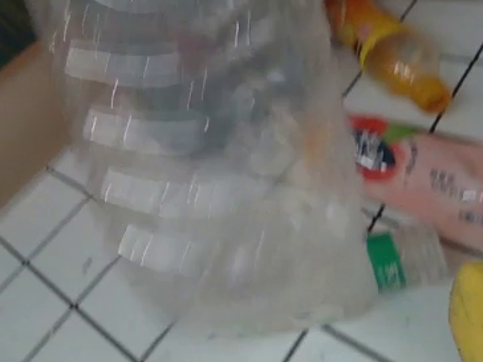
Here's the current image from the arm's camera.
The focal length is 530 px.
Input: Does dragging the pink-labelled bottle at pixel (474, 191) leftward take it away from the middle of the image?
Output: no
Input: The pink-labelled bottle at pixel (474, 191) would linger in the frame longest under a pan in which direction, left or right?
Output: right
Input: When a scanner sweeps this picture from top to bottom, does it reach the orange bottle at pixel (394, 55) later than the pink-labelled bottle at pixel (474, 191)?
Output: no
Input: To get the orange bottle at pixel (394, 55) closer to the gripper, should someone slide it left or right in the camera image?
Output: left
